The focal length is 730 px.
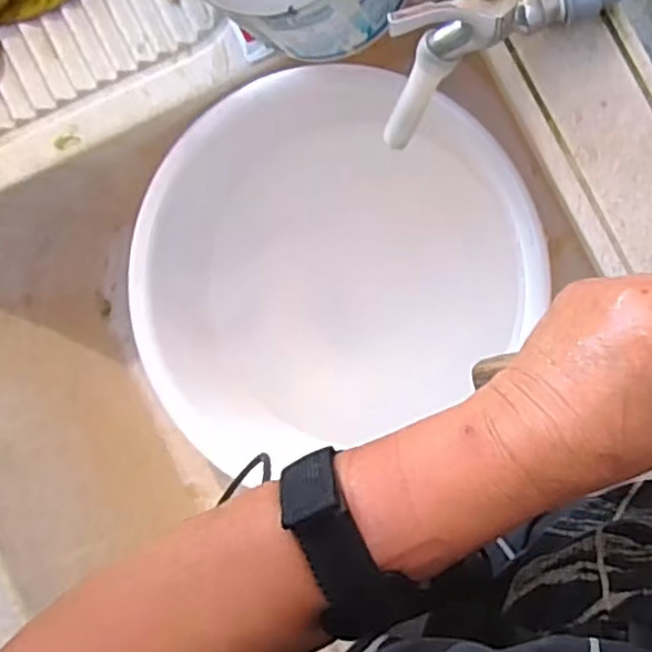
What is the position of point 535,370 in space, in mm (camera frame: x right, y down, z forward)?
(82, 17, 273)

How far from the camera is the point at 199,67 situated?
1.911ft

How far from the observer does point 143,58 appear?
592 mm

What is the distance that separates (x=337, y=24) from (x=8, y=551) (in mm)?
433

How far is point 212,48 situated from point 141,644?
45.4 cm

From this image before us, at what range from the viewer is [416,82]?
40.6 centimetres

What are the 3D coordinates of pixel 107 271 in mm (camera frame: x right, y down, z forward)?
(-202, -56, 769)

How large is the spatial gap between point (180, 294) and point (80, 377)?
125 millimetres

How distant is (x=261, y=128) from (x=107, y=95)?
0.122 meters

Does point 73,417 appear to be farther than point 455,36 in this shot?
Yes

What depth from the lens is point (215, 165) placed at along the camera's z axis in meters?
0.649

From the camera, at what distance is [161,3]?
0.593 m

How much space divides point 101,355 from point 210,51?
309mm

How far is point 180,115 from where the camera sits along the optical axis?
1.962 feet

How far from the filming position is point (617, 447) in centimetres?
24.7

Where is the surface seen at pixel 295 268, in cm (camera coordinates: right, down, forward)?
(-2.2, -5.6, 71.1)

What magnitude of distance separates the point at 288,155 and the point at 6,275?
0.254m

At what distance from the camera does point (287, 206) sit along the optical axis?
0.694 m

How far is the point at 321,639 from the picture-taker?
27.9 cm
